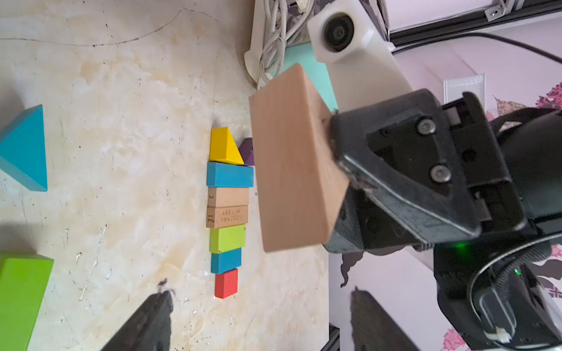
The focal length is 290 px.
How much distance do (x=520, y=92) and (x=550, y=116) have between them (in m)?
0.621

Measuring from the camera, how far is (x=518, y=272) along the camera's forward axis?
0.742 feet

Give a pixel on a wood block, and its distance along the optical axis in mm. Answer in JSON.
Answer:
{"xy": [296, 163], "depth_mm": 90}

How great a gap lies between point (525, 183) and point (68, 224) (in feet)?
1.060

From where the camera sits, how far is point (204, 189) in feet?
1.206

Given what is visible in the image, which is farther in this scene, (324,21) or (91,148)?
(91,148)

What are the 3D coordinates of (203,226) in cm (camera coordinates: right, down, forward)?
(-10.1, 6.0, 36.6)

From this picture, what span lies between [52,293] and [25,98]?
0.142 m

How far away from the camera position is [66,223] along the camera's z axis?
221 mm

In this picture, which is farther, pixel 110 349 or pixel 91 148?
pixel 91 148

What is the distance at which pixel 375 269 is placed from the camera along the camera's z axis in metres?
0.802

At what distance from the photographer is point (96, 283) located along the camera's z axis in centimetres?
24.5

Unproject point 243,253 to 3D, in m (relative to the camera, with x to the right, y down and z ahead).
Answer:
(-0.059, 0.109, 0.446)

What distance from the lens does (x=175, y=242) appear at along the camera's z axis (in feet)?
1.067

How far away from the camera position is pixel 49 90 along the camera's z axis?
20.5 centimetres

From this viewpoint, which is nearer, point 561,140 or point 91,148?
point 561,140

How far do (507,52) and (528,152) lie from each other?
666mm

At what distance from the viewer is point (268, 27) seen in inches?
15.98
